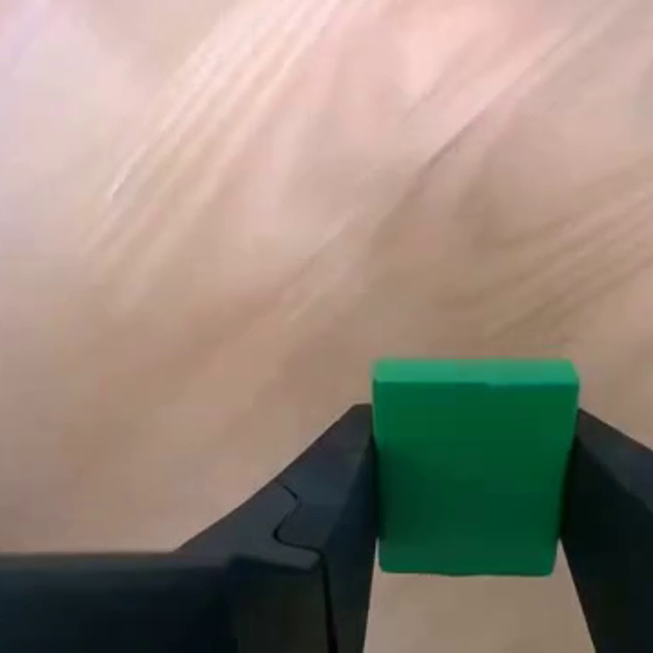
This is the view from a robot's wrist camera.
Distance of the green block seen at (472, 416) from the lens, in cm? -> 8.4 centimeters
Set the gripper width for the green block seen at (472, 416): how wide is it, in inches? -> 1.1 inches
